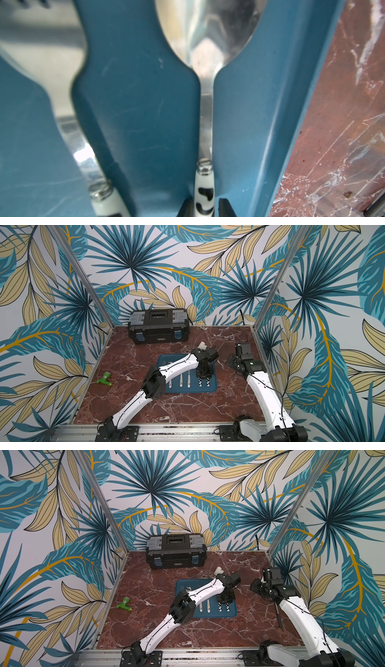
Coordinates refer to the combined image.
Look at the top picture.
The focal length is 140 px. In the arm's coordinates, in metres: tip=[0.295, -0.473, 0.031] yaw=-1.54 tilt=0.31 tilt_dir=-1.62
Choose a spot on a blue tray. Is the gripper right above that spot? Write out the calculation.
Blue tray: pixel (144, 106)
Going straight down, the gripper lands at: (205, 205)
Error right in the picture ≈ -0.026 m
Error up in the picture ≈ 0.067 m
Picture right, in the arm's axes = (cos(yaw), sin(yaw)) = (cos(-1.54), sin(-1.54)) = (0.031, -1.000)
Picture up, in the arm's axes = (-sin(yaw), cos(yaw)) = (1.000, 0.031)
Move = error right × picture right + error up × picture up = -0.026 × (0.031, -1.000) + 0.067 × (1.000, 0.031) = (0.066, 0.028) m
Target = tip + move = (0.295, -0.473) + (0.066, 0.028) = (0.361, -0.445) m
Distance to move = √(0.066² + 0.028²) = 0.072 m
Lined up (within 0.02 m)? 0.072 ≥ 0.02, so no
